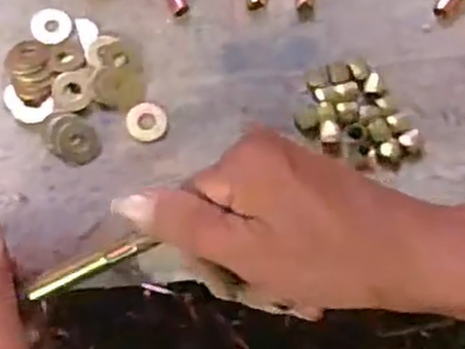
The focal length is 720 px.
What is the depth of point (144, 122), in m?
0.43
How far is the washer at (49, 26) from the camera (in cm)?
45.8
